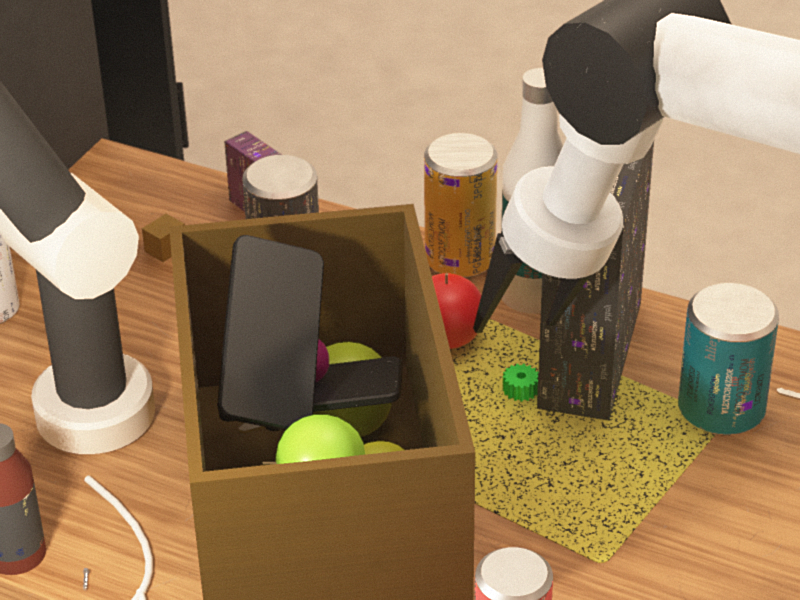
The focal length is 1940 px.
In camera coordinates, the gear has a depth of 1.65 metres.
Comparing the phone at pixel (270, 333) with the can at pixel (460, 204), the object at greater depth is the can.
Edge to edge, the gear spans 0.03 metres.
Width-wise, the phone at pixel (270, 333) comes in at 0.07 metres.
